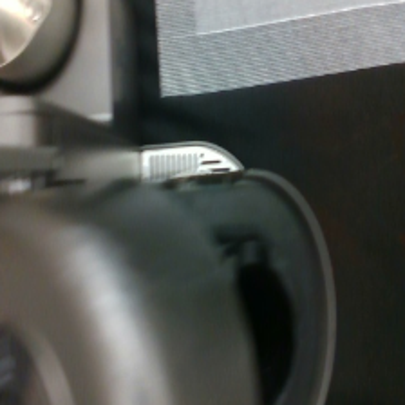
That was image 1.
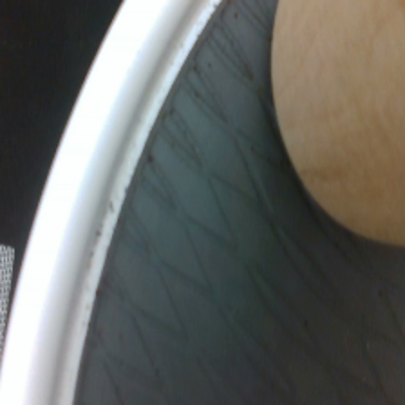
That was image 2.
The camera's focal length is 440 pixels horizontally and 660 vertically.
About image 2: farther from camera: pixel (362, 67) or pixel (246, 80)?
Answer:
pixel (246, 80)
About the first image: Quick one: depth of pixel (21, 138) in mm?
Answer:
215
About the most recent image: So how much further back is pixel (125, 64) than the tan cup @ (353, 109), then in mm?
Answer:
39
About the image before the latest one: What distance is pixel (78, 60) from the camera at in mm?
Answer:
343
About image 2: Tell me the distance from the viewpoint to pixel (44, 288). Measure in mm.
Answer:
104
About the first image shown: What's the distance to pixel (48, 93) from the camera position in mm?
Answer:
344
